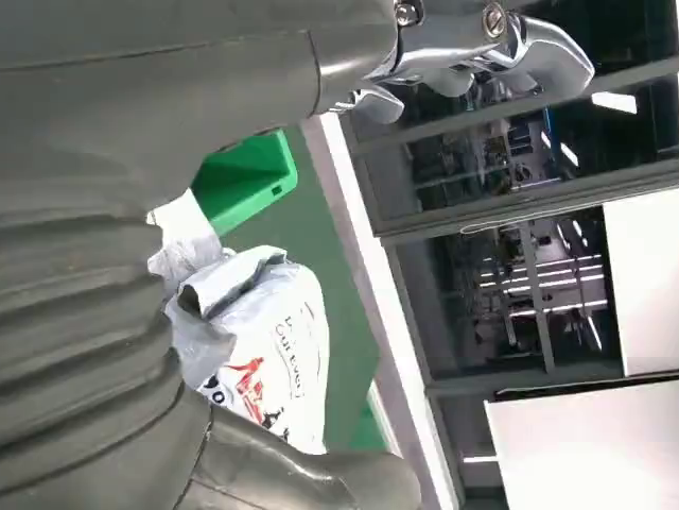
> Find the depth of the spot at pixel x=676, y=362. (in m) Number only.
2.1
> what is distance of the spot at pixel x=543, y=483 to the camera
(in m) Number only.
2.4
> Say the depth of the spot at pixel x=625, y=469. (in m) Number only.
2.3
